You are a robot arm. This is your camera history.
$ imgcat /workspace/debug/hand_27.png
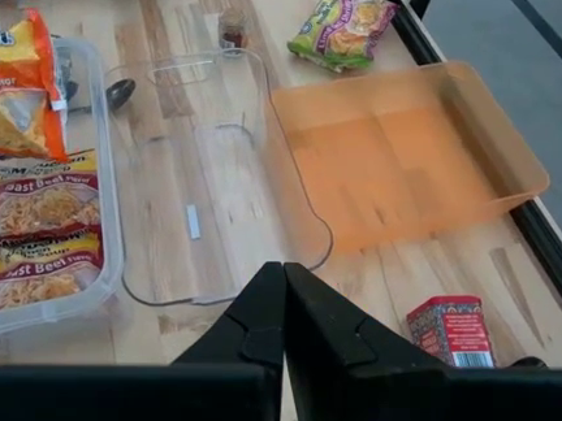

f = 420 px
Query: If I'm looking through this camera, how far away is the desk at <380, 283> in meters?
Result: 0.448
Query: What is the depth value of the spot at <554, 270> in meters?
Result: 0.466
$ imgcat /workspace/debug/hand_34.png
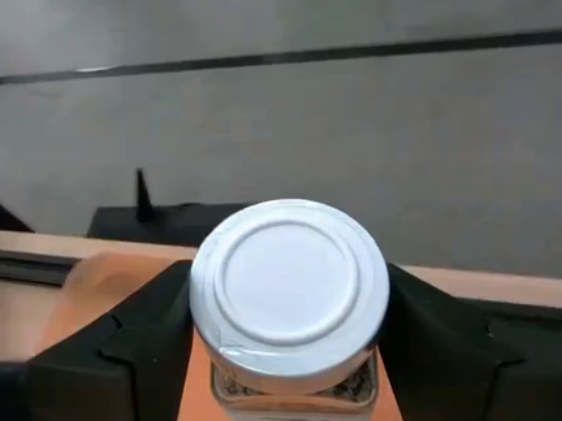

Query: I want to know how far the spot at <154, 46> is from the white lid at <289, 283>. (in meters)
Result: 2.321
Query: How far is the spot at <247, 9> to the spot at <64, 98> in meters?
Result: 1.032
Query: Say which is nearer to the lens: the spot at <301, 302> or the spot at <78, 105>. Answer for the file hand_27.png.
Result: spot at <301, 302>
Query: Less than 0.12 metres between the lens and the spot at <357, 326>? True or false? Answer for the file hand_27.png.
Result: true
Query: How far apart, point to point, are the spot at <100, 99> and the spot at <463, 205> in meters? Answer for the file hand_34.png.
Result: 1.625
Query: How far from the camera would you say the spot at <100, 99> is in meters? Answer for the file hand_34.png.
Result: 1.942
